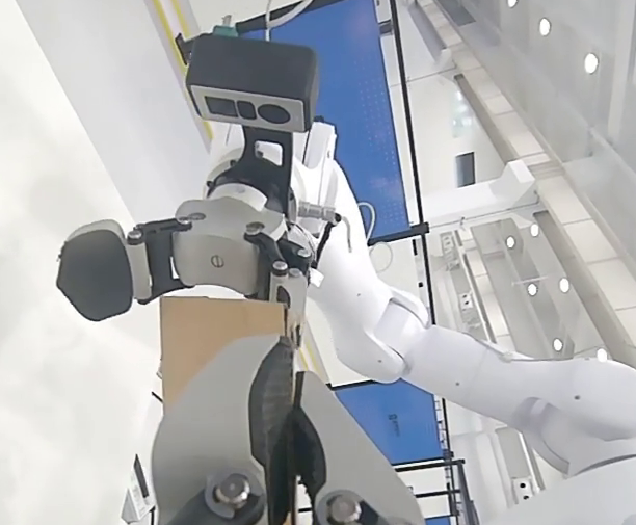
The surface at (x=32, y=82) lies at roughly 0.56 m from the camera.
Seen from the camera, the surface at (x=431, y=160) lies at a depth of 6.72 m.
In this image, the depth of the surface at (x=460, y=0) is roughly 7.52 m.
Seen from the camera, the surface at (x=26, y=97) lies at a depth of 0.54 m.
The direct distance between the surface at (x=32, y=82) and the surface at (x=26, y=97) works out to 0.03 m.
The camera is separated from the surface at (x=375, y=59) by 3.05 m.
